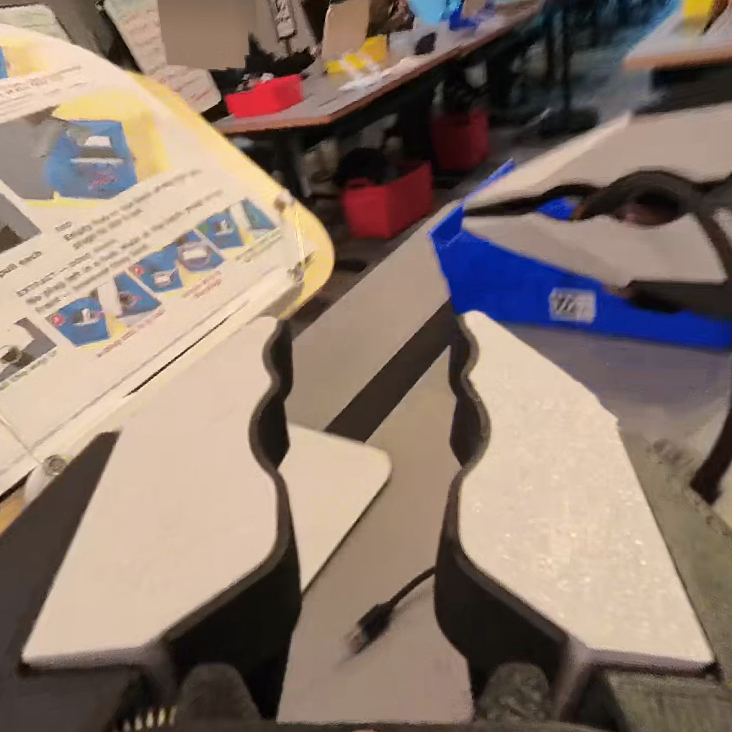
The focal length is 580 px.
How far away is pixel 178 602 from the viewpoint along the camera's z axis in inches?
2.62

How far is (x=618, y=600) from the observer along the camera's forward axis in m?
0.066

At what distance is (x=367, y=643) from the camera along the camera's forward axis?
1.161 feet

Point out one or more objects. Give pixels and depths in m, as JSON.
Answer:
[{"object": "blue bin", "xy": [539, 290], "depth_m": 0.556}, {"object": "loose black USB plug", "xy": [370, 627], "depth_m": 0.351}]

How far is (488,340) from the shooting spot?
0.114 meters

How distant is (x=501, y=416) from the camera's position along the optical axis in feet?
0.309

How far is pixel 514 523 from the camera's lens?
0.076 metres

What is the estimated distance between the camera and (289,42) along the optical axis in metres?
3.726

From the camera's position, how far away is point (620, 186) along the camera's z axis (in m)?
0.205

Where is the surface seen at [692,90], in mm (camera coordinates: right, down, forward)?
(114, -96, 202)

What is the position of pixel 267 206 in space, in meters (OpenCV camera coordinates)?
(-0.072, -0.118, 0.430)

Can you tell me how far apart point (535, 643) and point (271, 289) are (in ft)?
1.103

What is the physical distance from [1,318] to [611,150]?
0.999ft

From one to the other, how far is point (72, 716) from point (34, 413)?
0.898 ft
